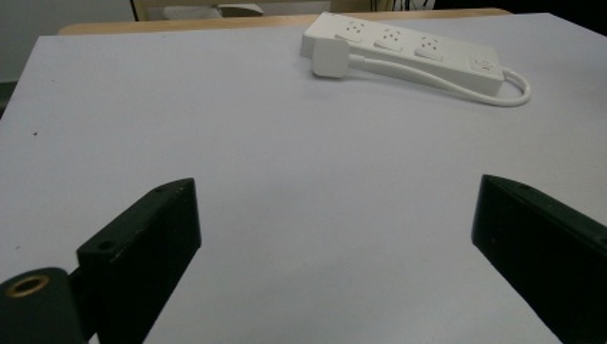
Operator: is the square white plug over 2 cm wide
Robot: yes
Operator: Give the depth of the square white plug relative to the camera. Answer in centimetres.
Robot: approx. 31.2 cm
